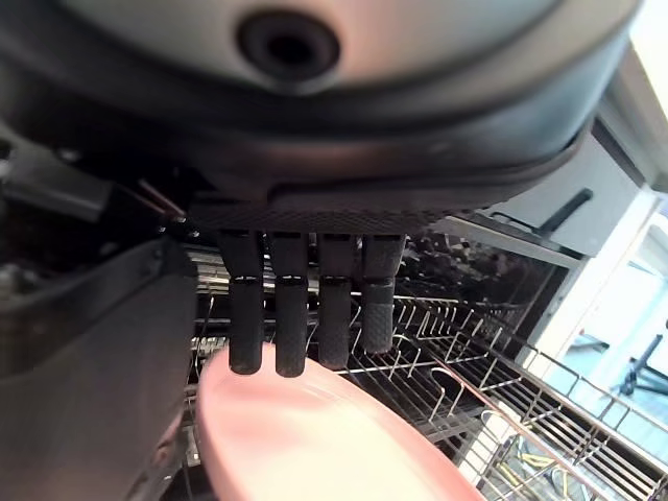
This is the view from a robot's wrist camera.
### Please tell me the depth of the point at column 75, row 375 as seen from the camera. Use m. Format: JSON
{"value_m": 0.051}

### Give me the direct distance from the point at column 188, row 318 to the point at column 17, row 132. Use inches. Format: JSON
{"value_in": 1.7}

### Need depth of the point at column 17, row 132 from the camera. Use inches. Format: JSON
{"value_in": 2.0}

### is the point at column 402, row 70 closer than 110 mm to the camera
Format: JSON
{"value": true}

